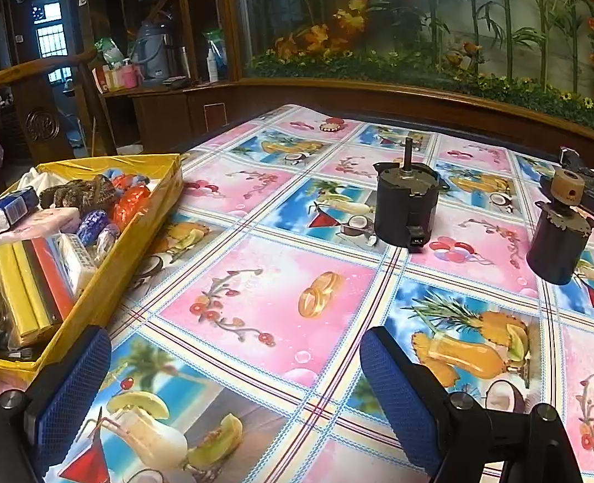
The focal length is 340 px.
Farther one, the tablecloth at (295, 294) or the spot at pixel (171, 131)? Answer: The spot at pixel (171, 131).
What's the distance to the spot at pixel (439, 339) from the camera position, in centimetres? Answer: 21.6 cm.
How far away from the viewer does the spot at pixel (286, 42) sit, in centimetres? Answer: 134.4 cm.
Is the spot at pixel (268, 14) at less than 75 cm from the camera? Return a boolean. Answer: False
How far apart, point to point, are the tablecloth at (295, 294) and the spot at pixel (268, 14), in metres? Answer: 1.509 m.
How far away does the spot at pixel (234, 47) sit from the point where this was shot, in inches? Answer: 54.9 in.
